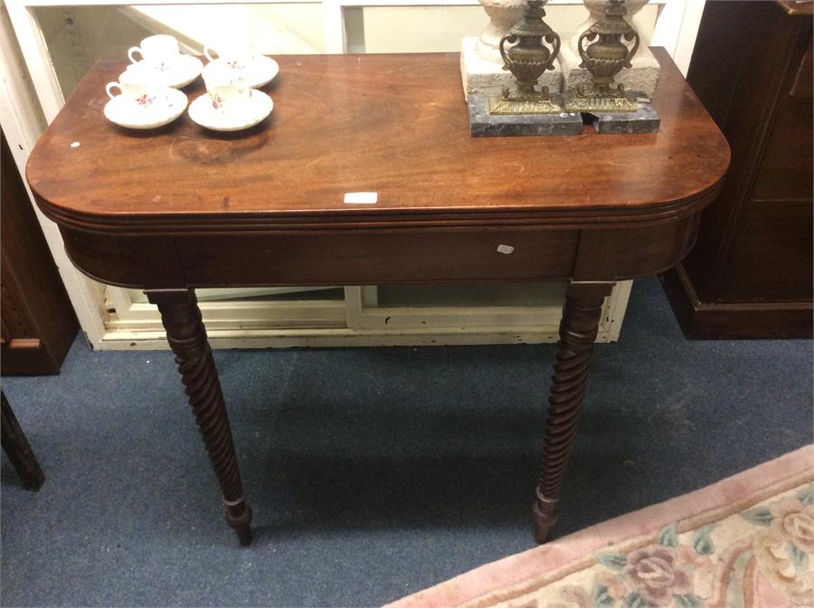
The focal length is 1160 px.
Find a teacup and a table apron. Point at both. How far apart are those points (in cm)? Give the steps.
Teacup: at (135, 89), depth: about 179.2 cm
Table apron: at (382, 255), depth: about 170.5 cm
Gap in the image plane: about 46.3 cm
Depth gap = 179.2 - 170.5 = 8.7 cm
Straight-line distance = sqrt(gap in the image plane^2 + depth gap^2) = sqrt(46.3^2 + 8.7^2) = 47.1 cm
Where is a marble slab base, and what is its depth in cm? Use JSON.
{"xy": [519, 120], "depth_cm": 176.9}
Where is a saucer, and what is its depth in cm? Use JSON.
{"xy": [231, 120], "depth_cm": 176.7}
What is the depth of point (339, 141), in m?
1.78
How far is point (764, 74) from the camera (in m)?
2.21
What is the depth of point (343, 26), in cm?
217.5
